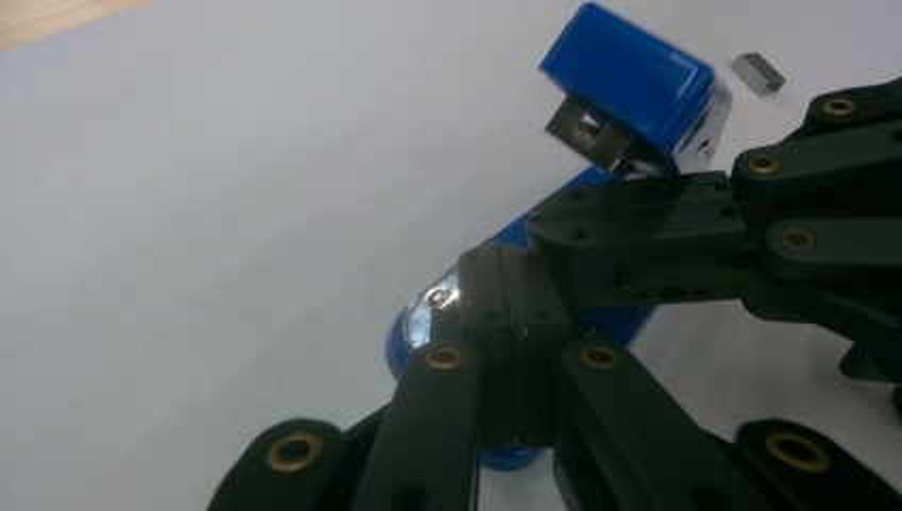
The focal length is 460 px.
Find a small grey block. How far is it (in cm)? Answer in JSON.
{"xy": [756, 71], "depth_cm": 23.6}
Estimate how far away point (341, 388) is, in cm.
13.8
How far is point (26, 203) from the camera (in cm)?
15.9
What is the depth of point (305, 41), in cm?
22.2
